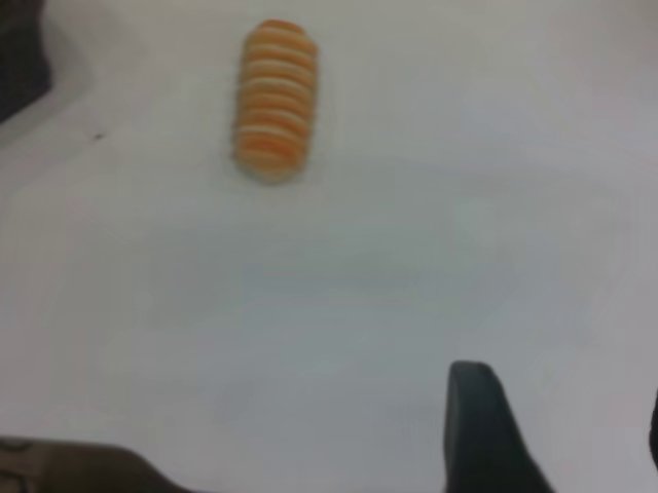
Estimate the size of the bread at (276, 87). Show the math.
Physical size ≈ 14.0 cm
Edge pixels: (267, 183), (284, 21)
Size in the image = √((284 - 267)² + (183 - 21)²) = 163 px
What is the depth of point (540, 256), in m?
0.465
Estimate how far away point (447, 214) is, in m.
0.481
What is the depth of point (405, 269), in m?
0.461
